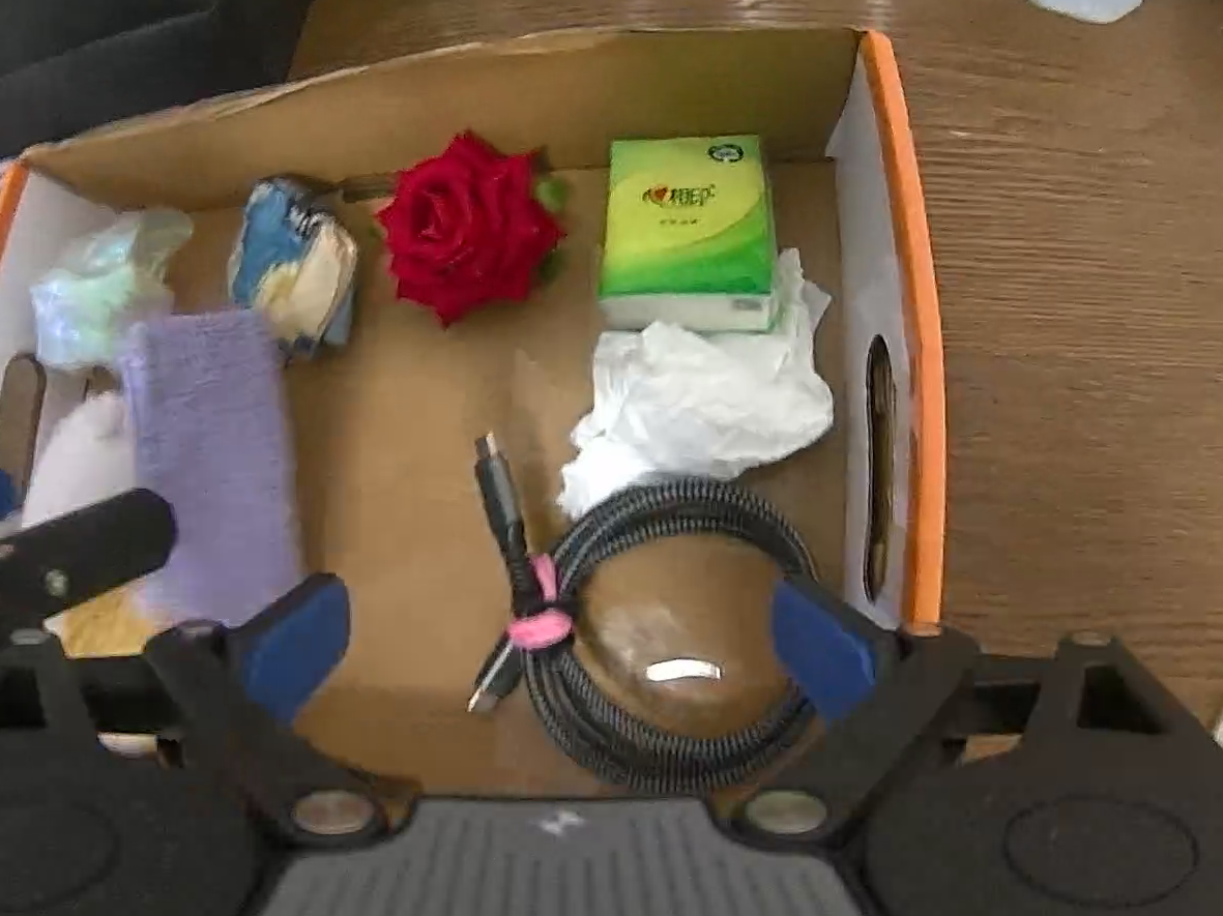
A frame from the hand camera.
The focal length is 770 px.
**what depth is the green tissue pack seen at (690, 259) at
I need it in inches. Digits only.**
8.3

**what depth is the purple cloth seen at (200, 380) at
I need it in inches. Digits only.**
8.4

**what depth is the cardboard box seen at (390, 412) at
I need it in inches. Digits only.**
10.2

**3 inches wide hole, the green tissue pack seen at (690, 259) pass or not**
Yes

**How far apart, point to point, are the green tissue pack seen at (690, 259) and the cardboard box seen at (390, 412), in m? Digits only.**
0.115

